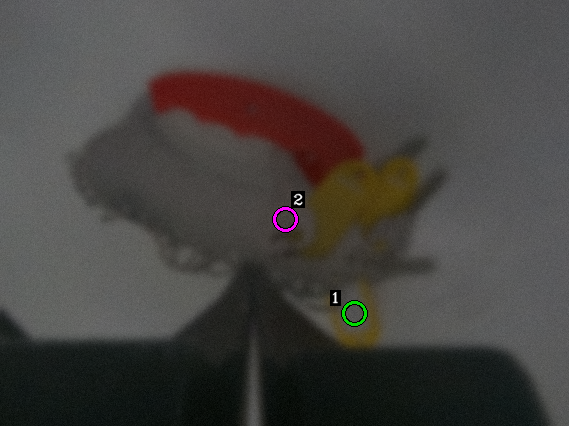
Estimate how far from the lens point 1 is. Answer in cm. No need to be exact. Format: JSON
{"estimate_cm": 21}
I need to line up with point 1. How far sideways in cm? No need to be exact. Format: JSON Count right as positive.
{"right_cm": 5}
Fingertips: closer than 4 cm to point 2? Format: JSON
{"estimate": true}
